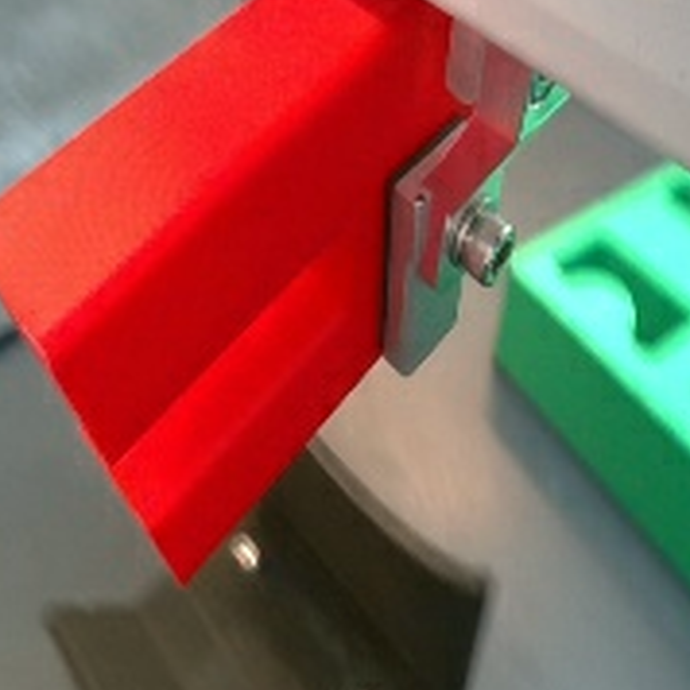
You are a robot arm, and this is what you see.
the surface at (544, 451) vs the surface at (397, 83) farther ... The surface at (544, 451)
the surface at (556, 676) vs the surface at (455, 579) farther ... The surface at (556, 676)
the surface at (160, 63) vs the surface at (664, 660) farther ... The surface at (160, 63)
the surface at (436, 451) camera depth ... 31 centimetres
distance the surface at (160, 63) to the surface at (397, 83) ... 35 centimetres
